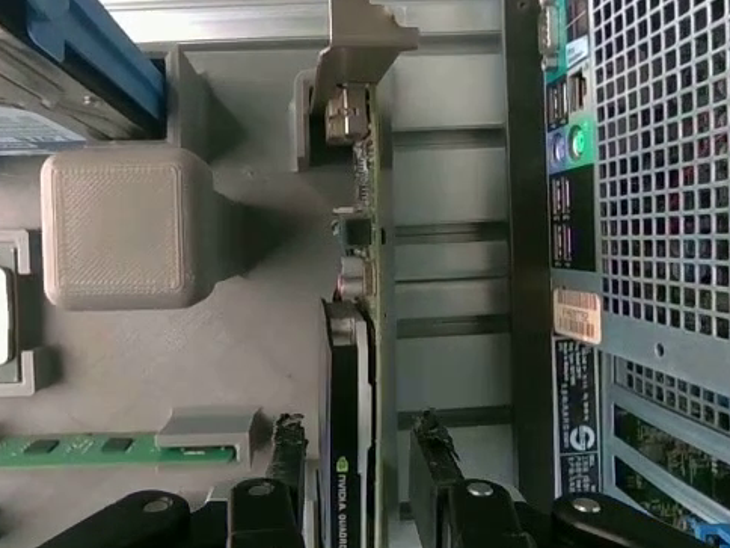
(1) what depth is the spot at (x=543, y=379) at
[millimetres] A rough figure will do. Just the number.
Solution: 246
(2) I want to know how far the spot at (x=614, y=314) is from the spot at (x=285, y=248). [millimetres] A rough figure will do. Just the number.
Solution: 125
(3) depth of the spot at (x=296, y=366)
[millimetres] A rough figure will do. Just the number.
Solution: 246
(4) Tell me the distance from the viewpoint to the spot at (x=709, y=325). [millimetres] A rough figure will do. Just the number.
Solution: 149
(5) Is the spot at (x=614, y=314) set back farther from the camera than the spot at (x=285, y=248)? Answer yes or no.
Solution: No.
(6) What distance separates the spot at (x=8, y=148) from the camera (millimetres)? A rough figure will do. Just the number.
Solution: 210
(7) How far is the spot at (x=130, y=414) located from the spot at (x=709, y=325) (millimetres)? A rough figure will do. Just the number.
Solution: 208
